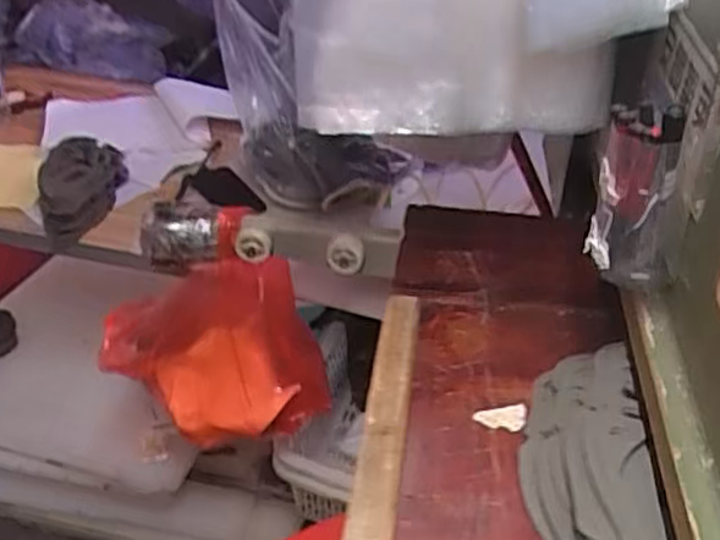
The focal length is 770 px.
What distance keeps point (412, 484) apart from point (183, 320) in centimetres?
55.6

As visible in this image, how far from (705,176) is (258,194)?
820 mm

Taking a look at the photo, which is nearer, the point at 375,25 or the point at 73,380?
the point at 375,25

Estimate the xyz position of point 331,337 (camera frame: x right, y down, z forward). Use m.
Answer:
(-0.050, 0.121, 1.381)

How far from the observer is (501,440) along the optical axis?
0.625 meters

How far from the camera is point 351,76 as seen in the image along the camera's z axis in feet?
2.132

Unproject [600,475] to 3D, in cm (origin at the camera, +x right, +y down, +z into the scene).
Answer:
(17.3, 14.8, 54.5)

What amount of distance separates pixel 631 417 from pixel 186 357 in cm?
66.0

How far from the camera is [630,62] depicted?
70.1cm

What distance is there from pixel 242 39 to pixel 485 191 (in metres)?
0.450

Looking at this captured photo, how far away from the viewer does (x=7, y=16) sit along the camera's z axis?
2.201 m

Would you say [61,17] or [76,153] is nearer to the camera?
[76,153]

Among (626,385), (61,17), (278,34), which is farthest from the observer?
(61,17)

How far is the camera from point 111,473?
1.369 metres

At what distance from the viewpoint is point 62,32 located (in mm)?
2133

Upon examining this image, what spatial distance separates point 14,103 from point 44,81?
107 mm

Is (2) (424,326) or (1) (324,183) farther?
(1) (324,183)

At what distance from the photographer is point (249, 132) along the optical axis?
1.172m

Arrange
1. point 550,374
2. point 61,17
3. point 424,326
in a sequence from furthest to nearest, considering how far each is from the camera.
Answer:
1. point 61,17
2. point 424,326
3. point 550,374

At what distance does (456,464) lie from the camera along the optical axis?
1.970ft

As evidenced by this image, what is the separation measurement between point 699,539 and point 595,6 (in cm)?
45.2

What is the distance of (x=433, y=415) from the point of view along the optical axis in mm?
643

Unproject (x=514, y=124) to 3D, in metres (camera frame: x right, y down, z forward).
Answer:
(0.138, -0.131, 0.683)
